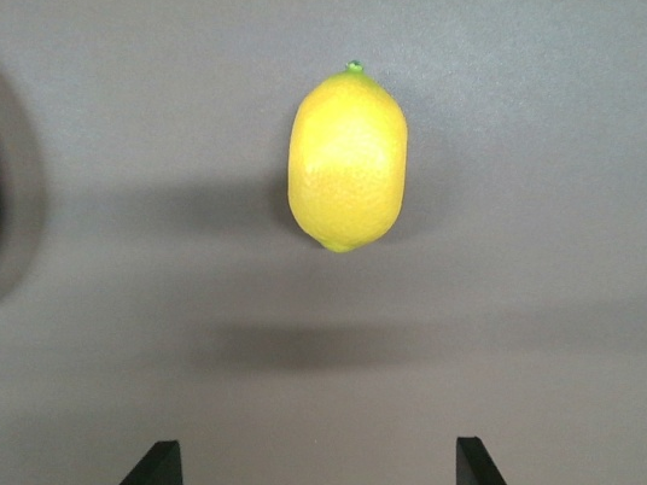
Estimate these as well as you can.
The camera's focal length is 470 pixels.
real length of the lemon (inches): 4
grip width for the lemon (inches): 2
